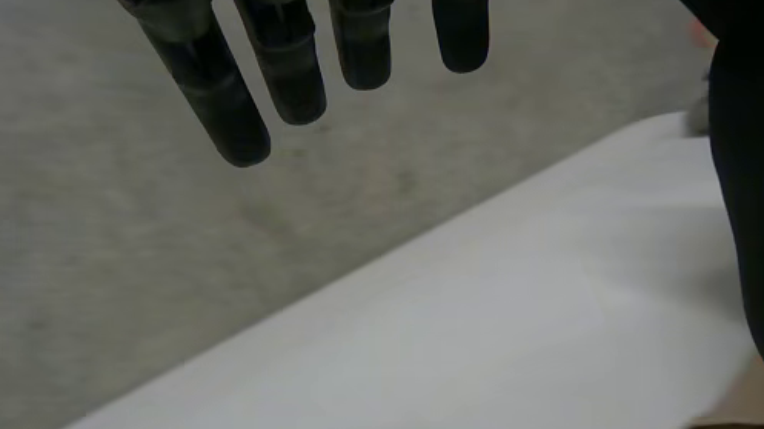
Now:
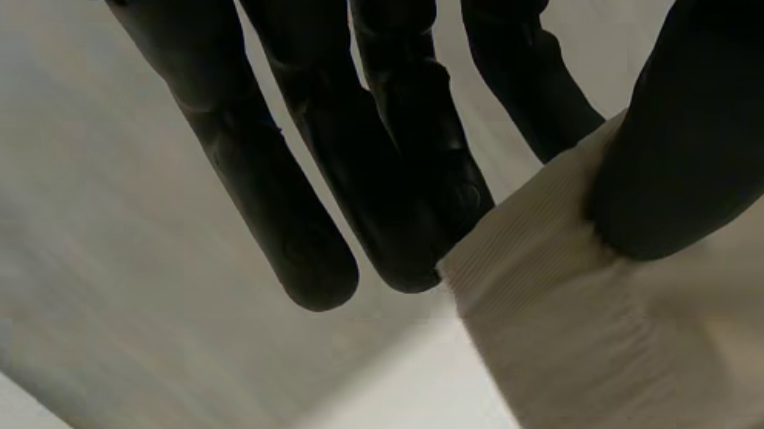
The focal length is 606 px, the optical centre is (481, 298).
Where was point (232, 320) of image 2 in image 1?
out of view
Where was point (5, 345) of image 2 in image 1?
out of view
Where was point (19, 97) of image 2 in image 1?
out of view
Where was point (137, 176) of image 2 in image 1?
out of view
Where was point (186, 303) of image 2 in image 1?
out of view
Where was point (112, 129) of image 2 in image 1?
out of view
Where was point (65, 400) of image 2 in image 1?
out of view
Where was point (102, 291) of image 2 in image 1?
out of view
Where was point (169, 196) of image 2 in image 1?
out of view
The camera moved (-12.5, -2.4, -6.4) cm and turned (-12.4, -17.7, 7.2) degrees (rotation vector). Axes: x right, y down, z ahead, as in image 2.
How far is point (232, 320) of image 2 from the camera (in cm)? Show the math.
In image 1: out of view, so can't triangulate
Estimated depth ≈ 68.7 cm
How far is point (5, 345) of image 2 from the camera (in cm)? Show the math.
In image 1: out of view, so can't triangulate
Estimated depth ≈ 61.5 cm
